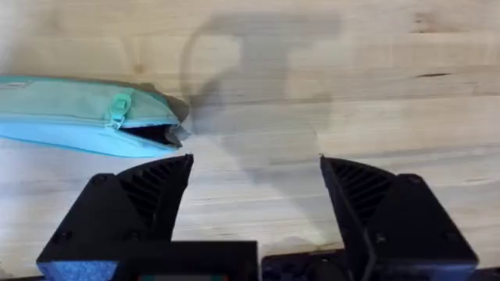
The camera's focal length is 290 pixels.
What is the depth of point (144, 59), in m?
0.360
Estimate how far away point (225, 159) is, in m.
0.408
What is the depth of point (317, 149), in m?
0.421
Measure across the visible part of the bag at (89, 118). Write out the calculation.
Physical size ≈ 7.9 cm
Endpoints: (85, 150), (94, 82)
Apparent size = √((94 - 85)² + (150 - 82)²) = 69 px
